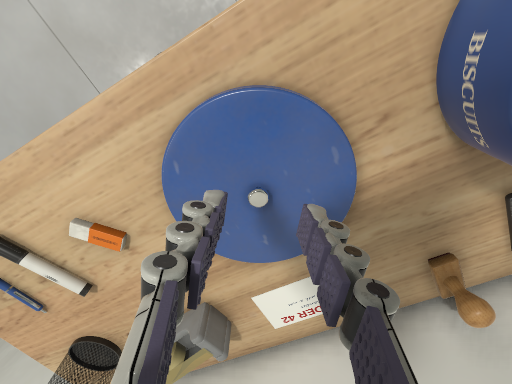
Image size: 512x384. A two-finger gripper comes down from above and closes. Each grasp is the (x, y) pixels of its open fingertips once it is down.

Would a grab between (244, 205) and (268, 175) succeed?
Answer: Yes

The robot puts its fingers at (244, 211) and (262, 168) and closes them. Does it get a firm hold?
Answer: Yes

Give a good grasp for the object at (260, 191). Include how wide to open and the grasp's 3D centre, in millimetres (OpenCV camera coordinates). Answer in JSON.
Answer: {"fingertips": [[236, 192], [279, 193]], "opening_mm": 43, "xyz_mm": [2, 1, 272]}

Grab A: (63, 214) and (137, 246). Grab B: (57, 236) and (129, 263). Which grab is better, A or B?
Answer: A

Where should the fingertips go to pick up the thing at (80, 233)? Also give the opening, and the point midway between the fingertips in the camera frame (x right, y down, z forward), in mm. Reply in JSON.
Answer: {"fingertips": [[98, 246], [102, 218]], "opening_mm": 46, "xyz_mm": [-188, 50, 324]}

